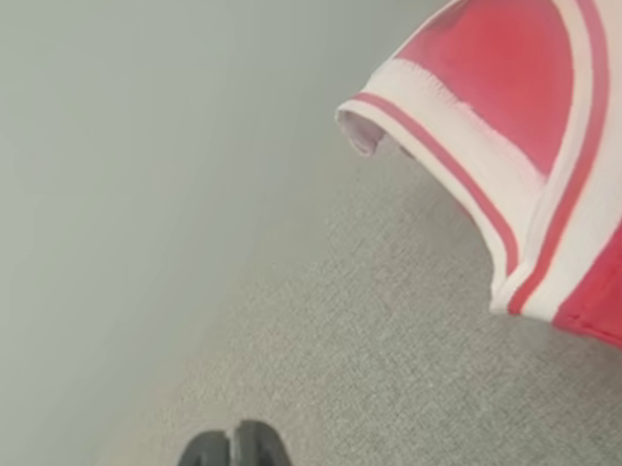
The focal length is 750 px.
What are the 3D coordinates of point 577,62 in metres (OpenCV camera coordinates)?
(0.064, -0.040, 0.200)

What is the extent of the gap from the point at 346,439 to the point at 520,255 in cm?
11.1

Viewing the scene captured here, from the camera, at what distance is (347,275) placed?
1.144ft

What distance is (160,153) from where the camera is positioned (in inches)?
30.72

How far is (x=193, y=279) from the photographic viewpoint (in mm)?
839

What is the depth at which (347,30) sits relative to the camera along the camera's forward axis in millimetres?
770

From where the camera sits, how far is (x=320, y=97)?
78.7cm

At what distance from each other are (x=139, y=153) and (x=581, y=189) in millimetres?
648

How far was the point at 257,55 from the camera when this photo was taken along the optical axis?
76.3 centimetres

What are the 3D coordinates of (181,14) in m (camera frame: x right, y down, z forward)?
(-0.124, -0.201, 0.738)

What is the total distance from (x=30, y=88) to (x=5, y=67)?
29 millimetres

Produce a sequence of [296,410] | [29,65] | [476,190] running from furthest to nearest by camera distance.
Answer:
[29,65], [296,410], [476,190]

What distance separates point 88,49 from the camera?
0.733 meters

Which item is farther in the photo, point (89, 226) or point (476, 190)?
point (89, 226)

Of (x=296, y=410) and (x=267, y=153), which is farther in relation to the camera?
(x=267, y=153)

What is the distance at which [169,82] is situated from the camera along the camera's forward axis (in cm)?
75.8

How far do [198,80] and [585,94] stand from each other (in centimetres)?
60.6

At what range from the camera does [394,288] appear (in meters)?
0.310

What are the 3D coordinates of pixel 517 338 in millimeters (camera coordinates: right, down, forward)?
(64, 34, 241)

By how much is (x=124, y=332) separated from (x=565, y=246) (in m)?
0.737

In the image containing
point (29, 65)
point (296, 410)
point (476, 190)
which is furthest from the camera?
point (29, 65)

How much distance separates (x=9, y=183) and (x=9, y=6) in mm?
168
